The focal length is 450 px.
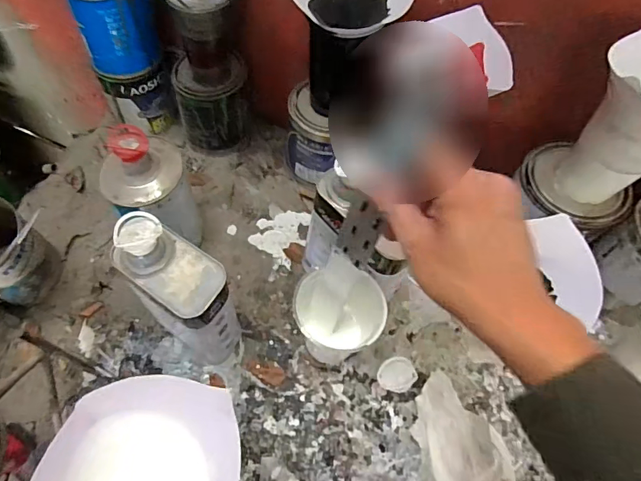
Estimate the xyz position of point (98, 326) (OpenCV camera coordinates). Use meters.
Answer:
(-0.289, 0.111, 0.560)

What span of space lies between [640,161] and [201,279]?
1.365 ft

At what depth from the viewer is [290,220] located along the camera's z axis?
0.649 m

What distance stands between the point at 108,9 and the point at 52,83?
0.526 m

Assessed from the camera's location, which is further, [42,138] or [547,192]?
[42,138]

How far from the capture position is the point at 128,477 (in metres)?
0.277

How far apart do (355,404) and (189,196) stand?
0.308 metres

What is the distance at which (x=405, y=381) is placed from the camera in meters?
0.554

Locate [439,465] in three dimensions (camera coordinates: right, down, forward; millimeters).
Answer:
(109, 217, 509)

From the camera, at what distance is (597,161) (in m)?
0.487

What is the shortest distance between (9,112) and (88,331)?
2.698 ft

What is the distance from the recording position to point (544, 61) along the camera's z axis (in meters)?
0.499

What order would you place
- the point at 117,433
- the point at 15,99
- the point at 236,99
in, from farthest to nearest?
1. the point at 15,99
2. the point at 236,99
3. the point at 117,433

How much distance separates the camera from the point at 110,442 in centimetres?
28.0

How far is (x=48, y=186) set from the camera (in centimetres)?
62.2

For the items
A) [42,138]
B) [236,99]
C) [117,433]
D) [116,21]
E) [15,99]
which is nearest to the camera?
[117,433]

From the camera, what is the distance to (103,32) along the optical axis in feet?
1.662

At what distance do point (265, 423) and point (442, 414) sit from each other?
18.8 centimetres

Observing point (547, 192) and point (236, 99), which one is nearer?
point (547, 192)

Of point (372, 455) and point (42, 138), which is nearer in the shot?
point (372, 455)

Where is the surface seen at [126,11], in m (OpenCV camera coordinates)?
(-0.237, -0.280, 0.488)

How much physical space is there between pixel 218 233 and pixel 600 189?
445 millimetres

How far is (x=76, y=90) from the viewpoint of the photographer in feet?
2.883
